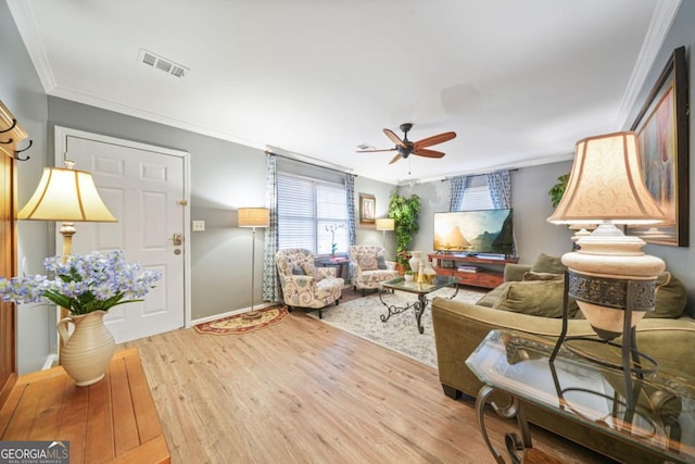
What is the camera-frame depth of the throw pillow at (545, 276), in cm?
215.2
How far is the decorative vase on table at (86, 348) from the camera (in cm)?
92.5
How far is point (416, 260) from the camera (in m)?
3.166
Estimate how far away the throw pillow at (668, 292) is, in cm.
123.6
